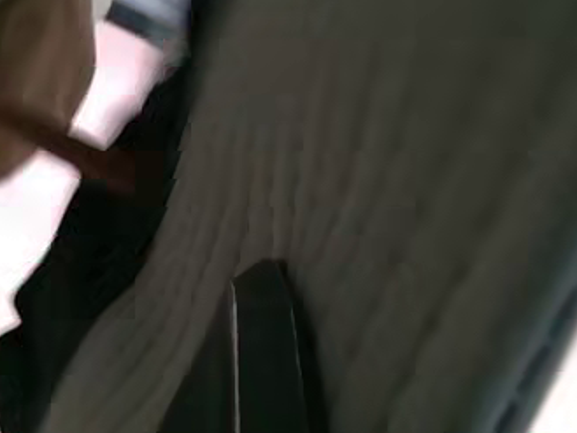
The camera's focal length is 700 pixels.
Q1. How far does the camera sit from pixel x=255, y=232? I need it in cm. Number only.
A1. 11.1

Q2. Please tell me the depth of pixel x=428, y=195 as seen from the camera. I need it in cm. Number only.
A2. 7.7

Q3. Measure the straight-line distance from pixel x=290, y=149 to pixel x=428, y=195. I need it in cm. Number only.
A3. 3.7

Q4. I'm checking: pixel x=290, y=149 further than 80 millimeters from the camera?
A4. yes

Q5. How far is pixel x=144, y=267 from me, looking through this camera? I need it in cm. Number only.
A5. 14.0

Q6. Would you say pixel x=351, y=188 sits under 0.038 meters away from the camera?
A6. no

